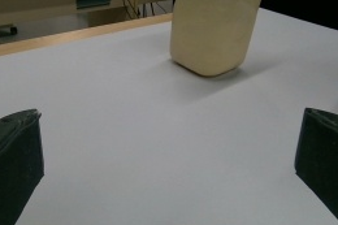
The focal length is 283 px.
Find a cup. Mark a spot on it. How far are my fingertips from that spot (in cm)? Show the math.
Where the fingertips would meet: pixel (162, 122), depth ~ 11.4 cm
Cup: pixel (213, 21), depth ~ 31.2 cm
Forward = object depth - fingertip depth = 31.2 - 11.4 = 19.8 cm
Right of the fingertips ~ 7.4 cm
Down from the fingertips ~ -9.9 cm
Total distance = sqrt(forward**2 + right**2 + down**2) = sqrt(19.8**2 + 7.4**2 + (-9.9)**2) = 23.3 cm
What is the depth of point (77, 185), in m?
0.208
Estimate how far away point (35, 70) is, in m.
0.354
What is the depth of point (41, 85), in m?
0.327
